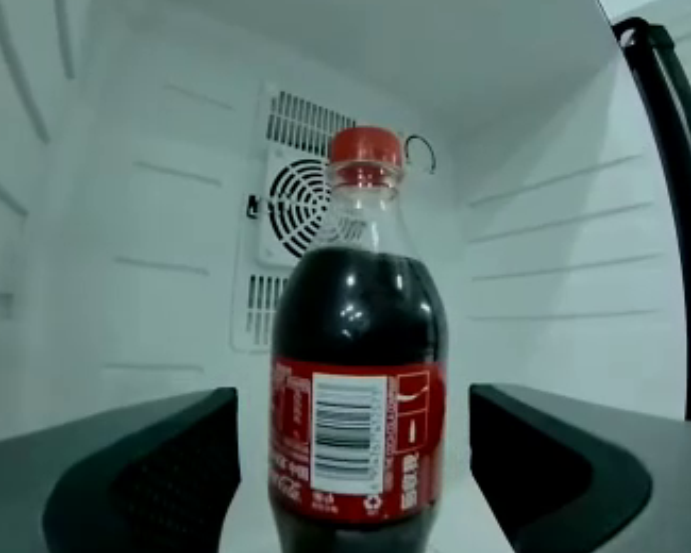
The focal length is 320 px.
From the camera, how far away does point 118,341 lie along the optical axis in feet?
0.560

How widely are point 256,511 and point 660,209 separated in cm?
37.5

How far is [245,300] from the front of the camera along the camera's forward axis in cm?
21.5

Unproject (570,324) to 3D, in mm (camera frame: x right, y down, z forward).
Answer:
(188, 45, 234)

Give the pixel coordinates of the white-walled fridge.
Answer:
(9, 124)

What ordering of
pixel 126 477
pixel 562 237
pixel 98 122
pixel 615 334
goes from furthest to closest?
pixel 562 237 → pixel 615 334 → pixel 98 122 → pixel 126 477

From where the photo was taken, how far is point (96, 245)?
0.164 m

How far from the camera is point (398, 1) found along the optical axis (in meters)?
0.180

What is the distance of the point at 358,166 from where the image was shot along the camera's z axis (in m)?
0.110

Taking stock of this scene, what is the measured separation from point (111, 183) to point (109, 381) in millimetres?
118

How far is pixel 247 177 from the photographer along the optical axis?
0.218 m

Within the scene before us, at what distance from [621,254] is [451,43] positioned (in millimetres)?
222

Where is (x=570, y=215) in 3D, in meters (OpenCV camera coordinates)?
(0.195, -0.049, 0.236)

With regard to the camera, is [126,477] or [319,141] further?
[319,141]

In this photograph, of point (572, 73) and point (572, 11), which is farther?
point (572, 73)

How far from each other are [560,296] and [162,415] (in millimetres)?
286

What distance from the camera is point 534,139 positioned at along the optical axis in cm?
26.3

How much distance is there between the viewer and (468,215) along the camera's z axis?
327mm
